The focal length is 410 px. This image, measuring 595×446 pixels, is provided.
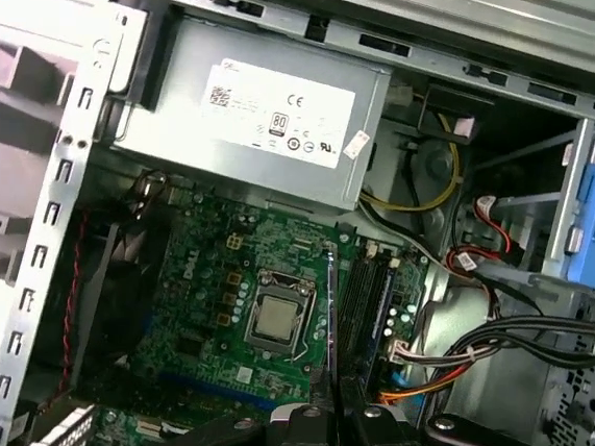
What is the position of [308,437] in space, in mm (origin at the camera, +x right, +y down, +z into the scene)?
(3, 52, 99)

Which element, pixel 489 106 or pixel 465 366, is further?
pixel 465 366

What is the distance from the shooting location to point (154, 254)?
0.983ft

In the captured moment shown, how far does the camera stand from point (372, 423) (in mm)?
107

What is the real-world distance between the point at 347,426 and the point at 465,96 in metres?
0.179

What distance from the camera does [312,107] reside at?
22.1 cm

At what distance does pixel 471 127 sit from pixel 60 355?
0.252 m

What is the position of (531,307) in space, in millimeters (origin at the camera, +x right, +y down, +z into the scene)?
(174, 63, 300)

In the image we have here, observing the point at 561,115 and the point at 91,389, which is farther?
the point at 91,389

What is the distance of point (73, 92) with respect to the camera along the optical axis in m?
0.208

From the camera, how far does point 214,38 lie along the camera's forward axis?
0.221 meters

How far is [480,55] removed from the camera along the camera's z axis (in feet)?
0.688

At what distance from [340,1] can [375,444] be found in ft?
0.632

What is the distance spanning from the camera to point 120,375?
33.7 centimetres

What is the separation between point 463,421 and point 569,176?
16.4 cm

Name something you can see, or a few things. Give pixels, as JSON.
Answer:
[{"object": "ram", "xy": [331, 313]}]

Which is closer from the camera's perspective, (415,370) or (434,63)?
(434,63)

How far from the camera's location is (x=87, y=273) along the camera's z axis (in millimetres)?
218
